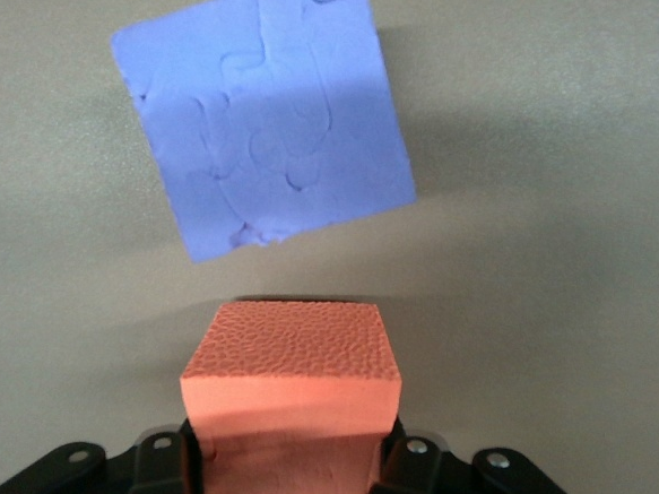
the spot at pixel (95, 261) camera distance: 0.17m.
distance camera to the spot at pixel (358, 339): 0.14m.
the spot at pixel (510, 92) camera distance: 0.17m.
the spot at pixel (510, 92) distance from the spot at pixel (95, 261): 0.17m.
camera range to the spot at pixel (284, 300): 0.18m.
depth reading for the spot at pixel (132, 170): 0.17m.
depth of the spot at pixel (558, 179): 0.17m.
